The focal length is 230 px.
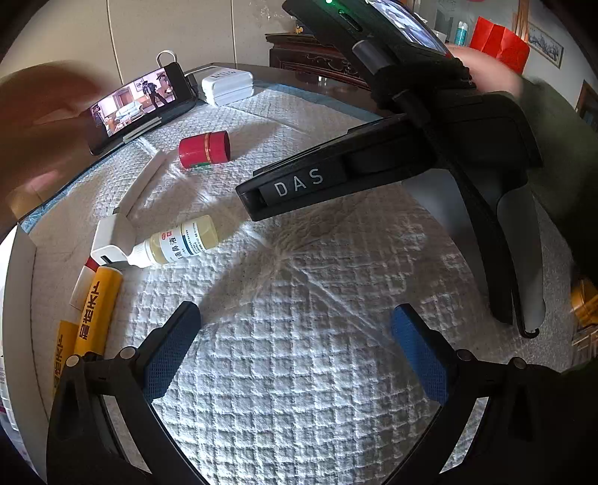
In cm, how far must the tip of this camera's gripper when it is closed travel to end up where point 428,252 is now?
9.1

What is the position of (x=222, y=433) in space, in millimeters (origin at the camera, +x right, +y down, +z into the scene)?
(-33, 86, 74)

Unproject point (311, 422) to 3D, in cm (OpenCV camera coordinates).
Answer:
(0.7, 8.0, 8.0)

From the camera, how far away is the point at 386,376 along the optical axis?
0.091 m

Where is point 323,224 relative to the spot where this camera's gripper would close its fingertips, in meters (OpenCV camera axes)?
(0.017, -0.047, 0.014)

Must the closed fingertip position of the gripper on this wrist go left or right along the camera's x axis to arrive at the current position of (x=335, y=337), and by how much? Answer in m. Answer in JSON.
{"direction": "right", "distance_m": 0.019}

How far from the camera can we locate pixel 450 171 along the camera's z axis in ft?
0.200

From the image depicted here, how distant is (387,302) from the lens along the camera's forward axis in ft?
0.373

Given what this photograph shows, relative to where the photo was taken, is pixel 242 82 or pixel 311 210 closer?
pixel 311 210

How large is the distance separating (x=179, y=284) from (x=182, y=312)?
0.104ft

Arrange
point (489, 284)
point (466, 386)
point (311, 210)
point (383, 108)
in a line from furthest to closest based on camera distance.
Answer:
point (311, 210)
point (489, 284)
point (383, 108)
point (466, 386)

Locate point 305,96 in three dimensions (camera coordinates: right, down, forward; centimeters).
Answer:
(1.3, -21.0, 28.0)

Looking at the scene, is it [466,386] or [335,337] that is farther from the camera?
[335,337]

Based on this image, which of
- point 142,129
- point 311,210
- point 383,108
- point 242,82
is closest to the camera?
point 383,108

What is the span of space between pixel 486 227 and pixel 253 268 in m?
0.113

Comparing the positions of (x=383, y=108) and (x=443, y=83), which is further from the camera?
(x=383, y=108)

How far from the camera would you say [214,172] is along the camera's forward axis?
0.175m

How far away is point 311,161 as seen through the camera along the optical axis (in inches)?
3.20

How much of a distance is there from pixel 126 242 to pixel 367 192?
0.171 metres

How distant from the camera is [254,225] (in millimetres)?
143

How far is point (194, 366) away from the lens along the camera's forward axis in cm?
9.3

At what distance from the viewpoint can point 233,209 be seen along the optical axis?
0.151 m

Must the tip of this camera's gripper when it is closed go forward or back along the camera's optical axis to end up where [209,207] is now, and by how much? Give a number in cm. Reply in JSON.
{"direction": "forward", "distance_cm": 2.2}

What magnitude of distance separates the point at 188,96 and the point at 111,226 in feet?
0.748

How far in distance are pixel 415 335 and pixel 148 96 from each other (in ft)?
1.174

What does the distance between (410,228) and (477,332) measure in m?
0.084

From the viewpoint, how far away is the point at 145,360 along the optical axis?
60 mm
